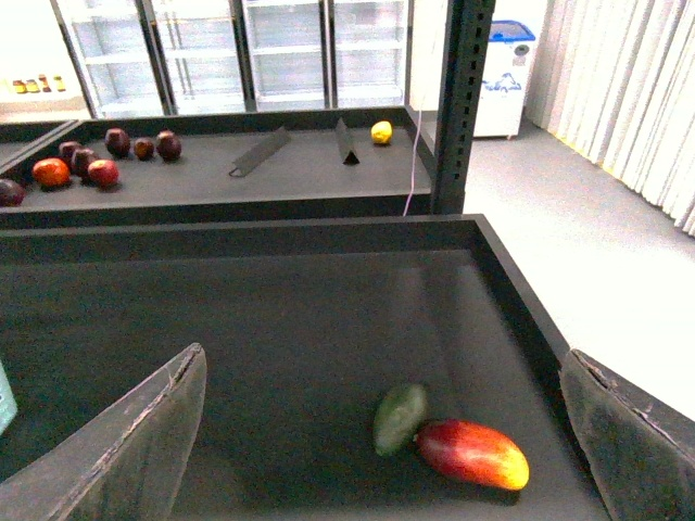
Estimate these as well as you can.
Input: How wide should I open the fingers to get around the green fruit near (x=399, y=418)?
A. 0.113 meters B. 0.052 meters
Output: B
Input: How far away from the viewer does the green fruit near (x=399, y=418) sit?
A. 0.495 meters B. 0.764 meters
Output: A
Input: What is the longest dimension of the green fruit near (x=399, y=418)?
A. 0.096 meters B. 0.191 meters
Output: A
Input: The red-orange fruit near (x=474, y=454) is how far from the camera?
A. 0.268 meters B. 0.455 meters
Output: B
